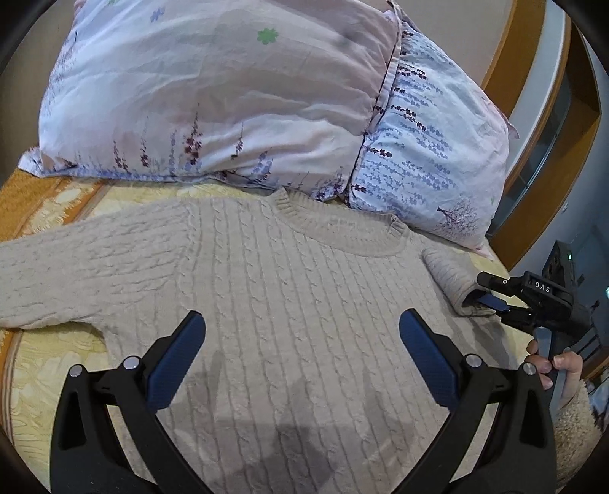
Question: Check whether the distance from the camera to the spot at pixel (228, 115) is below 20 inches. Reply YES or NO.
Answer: YES

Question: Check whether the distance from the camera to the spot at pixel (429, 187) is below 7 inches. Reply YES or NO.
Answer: NO

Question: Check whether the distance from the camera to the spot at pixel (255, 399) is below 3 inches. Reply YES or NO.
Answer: NO

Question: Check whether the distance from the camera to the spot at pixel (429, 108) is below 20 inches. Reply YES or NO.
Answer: YES

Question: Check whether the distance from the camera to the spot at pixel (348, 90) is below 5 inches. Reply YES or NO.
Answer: NO

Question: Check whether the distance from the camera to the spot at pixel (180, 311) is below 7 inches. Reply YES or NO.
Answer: YES

